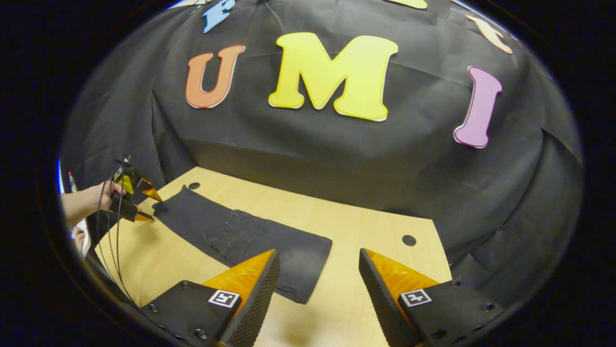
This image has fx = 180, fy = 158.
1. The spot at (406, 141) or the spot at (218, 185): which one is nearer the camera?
the spot at (406, 141)
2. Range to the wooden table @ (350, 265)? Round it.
about 39 cm
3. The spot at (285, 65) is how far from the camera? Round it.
about 44 cm
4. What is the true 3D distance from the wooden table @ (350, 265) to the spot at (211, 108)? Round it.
about 77 cm
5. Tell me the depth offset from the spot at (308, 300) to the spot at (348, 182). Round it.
about 28 cm
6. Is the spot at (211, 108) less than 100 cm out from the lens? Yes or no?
yes
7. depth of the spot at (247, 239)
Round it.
about 41 cm
